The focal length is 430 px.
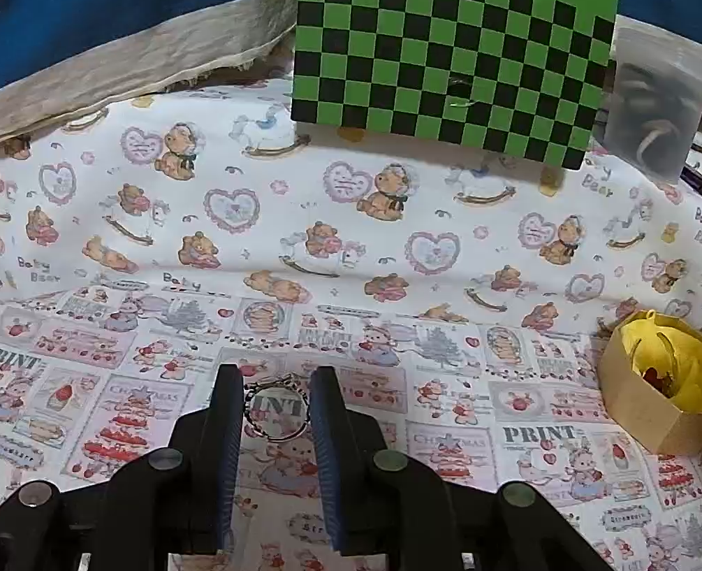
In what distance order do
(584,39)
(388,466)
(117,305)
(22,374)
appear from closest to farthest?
1. (388,466)
2. (584,39)
3. (22,374)
4. (117,305)

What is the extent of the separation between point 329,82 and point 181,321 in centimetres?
18.2

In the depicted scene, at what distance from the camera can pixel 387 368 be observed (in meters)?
0.267

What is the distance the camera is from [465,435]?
9.32 inches

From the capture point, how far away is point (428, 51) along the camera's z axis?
192 millimetres

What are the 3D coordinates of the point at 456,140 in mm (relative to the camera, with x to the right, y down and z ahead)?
(60, -77, 222)

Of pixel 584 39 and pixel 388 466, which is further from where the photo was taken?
pixel 584 39

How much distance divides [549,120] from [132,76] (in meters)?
0.252

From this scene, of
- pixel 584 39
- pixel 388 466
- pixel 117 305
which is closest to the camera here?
pixel 388 466

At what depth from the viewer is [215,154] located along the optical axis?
9.62 inches

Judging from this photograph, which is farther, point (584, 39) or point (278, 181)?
point (278, 181)

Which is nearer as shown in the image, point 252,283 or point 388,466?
point 388,466

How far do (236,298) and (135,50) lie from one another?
18.6 cm

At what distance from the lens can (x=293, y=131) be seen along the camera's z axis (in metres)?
0.238

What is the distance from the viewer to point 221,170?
0.250 m

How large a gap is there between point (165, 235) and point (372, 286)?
15.0 centimetres

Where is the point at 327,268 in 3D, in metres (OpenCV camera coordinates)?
(-0.016, -0.011, 0.288)

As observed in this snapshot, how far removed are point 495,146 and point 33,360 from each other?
315 millimetres

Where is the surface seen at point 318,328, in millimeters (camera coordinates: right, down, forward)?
(-22, 29, 288)

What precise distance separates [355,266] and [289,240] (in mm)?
47

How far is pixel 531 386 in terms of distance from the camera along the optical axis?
10.85 inches

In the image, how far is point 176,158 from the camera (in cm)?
24.6

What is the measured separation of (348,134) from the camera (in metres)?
0.240
